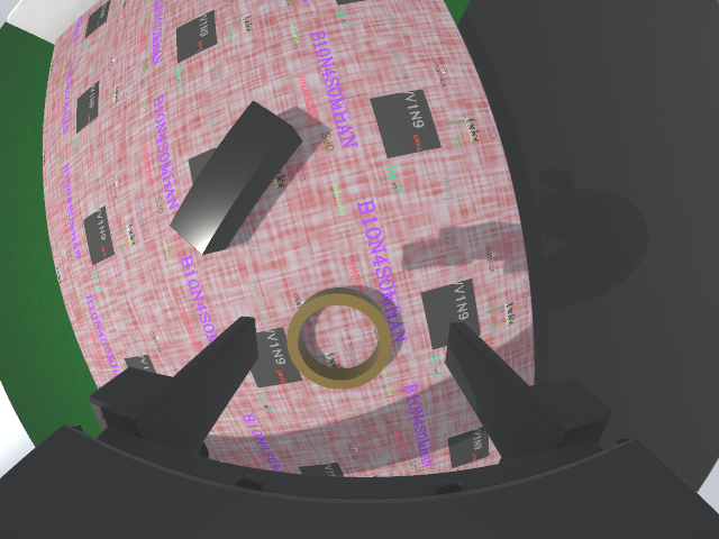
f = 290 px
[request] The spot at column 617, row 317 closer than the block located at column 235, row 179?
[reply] Nope
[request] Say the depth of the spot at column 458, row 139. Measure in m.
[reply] Seen from the camera, the spot at column 458, row 139 lies at a depth of 0.253 m.
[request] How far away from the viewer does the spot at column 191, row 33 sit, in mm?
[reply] From the viewpoint of this photo, the spot at column 191, row 33 is 226 mm away.
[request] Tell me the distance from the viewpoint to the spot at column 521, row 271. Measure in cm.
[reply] Measured from the camera, the spot at column 521, row 271 is 27.4 cm away.
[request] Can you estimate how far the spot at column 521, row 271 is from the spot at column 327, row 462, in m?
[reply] The actual distance between the spot at column 327, row 462 and the spot at column 521, row 271 is close to 0.322 m.
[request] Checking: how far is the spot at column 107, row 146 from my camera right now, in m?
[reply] The z-distance from the camera to the spot at column 107, row 146 is 0.246 m.
